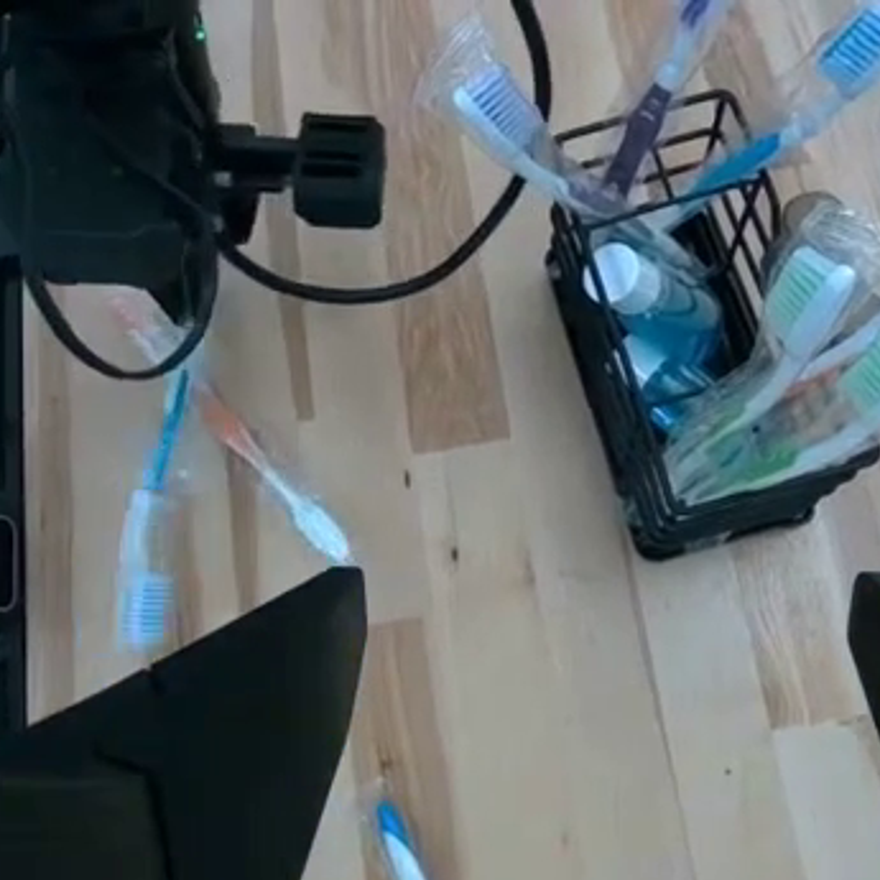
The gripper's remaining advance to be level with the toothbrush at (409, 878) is 15.6 centimetres.
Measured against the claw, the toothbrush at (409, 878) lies left.
